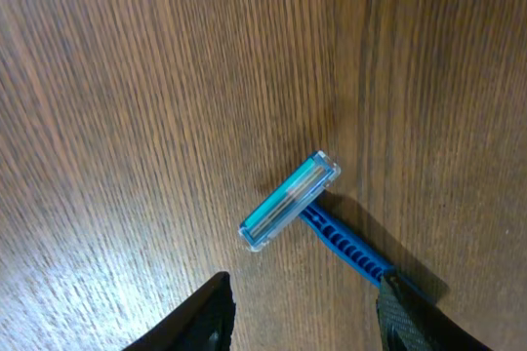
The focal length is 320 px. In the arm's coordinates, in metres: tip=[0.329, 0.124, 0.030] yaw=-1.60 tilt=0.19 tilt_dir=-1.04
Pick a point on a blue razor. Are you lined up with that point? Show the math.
Blue razor: pixel (291, 203)
Going straight down, the gripper lands at: (289, 220)
Offset right in the picture ≈ -0.001 m
Offset up in the picture ≈ 0.017 m
Picture right, in the arm's axes = (cos(yaw), sin(yaw)) = (cos(-1.60), sin(-1.60)) = (-0.029, -1.000)
Picture up, in the arm's axes = (-sin(yaw), cos(yaw)) = (1.000, -0.029)
Move = offset right · picture right + offset up · picture up = -0.001 · (-0.029, -1.000) + 0.017 · (1.000, -0.029) = (0.017, 0.001) m
New position = tip + move = (0.329, 0.124) + (0.017, 0.001) = (0.346, 0.125) m
Length of the move = √(0.017² + 0.001²) = 0.017 m
Lined up (within 0.02 m)? 0.017 < 0.02, so yes
